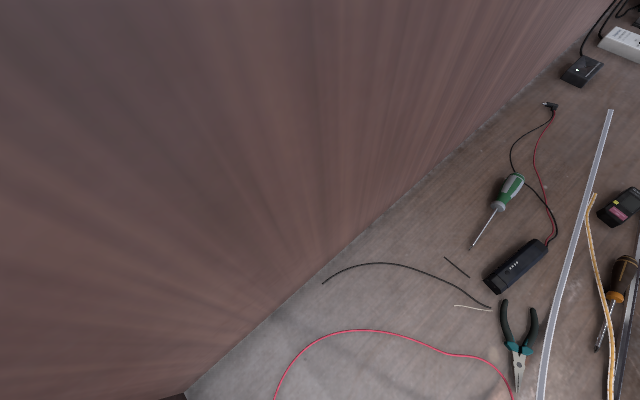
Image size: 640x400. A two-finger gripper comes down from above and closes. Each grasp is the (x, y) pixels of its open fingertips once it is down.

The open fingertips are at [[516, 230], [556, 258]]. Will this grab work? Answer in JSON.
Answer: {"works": false, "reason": "off_balance"}

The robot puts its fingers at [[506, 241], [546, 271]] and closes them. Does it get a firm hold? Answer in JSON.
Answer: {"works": true}

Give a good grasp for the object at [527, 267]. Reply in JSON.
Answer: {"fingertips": [[501, 254], [527, 278]]}

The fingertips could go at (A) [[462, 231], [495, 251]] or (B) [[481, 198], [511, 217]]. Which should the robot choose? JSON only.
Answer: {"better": "B", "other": "off_balance"}

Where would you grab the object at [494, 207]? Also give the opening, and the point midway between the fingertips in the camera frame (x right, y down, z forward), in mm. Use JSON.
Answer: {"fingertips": [[486, 194], [515, 208]], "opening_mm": 63, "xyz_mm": [396, 4, 610]}

